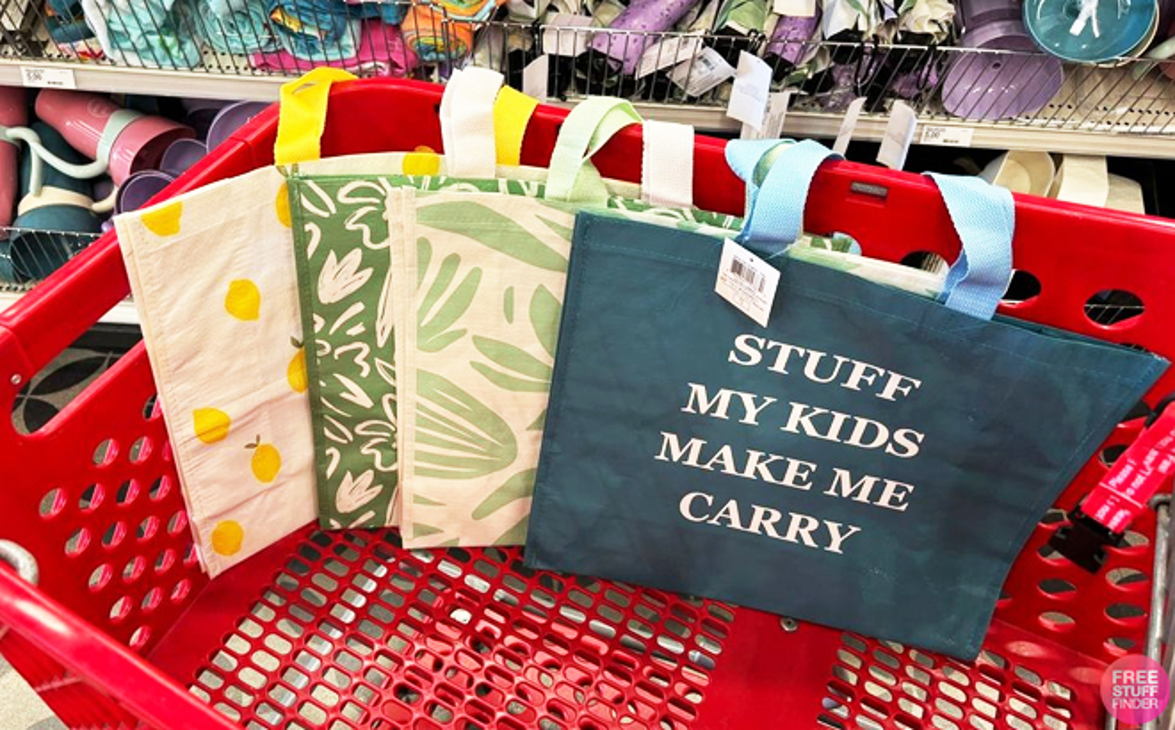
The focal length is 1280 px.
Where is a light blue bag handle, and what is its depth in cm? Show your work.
Location: (958, 194)
Opposite edges: (730, 166), (1008, 255)
Size in the image = √((1008 - 730)² + (255 - 166)²) = 292 px
Physical size ≈ 21.5 cm
Depth = focal length · physical size / size in the image = 1280 · 21.5 / 292 = 94.2 cm
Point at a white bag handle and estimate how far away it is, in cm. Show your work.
Location: (470, 123)
Opposite edges: (467, 177), (474, 66)
Size in the image = √((474 - 467)² + (177 - 66)²) = 111 px
Physical size ≈ 8.9 cm
Depth = focal length · physical size / size in the image = 1280 · 8.9 / 111 = 102.6 cm
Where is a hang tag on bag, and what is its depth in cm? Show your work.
Location: (746, 282)
Opposite edges: (723, 243), (766, 324)
Size in the image = √((766 - 723)² + (324 - 243)²) = 92 px
Physical size ≈ 6.9 cm
Depth = focal length · physical size / size in the image = 1280 · 6.9 / 92 = 96.0 cm
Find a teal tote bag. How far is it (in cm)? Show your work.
Location: (814, 421)
Opposite edges: (552, 410), (1102, 437)
Size in the image = √((1102 - 552)² + (437 - 410)²) = 551 px
Physical size ≈ 44.3 cm
Depth = focal length · physical size / size in the image = 1280 · 44.3 / 551 = 102.9 cm
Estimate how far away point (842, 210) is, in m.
1.027
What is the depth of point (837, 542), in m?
1.094
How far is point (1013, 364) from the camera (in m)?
0.962
